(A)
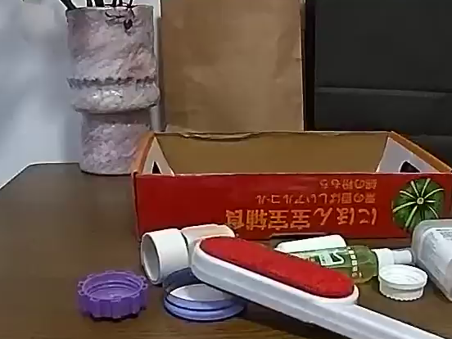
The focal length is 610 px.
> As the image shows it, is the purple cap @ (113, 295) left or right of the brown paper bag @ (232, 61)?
left
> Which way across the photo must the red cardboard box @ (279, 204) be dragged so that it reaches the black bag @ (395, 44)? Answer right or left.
right
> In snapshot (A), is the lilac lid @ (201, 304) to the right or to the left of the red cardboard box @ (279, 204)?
left
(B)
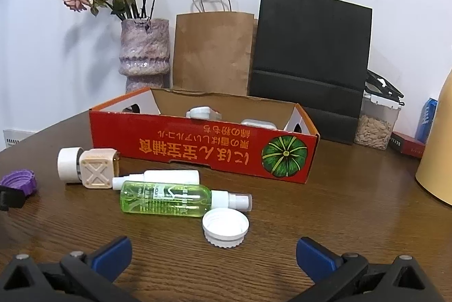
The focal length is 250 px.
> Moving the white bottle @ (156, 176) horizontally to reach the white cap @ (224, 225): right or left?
right
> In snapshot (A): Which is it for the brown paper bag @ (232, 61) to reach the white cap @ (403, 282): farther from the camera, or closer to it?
closer
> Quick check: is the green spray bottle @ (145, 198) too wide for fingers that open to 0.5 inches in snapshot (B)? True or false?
true
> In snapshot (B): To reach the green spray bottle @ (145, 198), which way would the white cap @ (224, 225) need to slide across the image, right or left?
left
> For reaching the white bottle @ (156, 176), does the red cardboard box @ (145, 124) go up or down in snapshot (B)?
down
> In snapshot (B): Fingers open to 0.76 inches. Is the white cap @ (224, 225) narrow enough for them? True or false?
false
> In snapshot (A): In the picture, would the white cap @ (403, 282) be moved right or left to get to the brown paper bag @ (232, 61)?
left
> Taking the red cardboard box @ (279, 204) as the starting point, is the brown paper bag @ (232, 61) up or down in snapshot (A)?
up
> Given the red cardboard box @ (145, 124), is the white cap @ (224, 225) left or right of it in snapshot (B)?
right
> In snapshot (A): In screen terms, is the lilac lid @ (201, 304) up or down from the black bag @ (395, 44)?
down
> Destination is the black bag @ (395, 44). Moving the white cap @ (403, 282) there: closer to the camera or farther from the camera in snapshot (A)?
farther
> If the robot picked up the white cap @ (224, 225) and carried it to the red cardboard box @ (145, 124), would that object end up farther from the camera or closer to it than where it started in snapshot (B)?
farther
